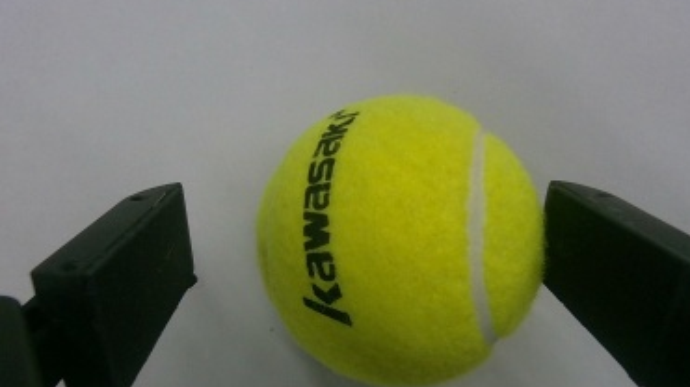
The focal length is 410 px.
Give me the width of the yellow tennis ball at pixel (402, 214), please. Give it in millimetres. About 53 mm.
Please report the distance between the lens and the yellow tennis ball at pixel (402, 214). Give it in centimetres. Close to 6.9 cm.
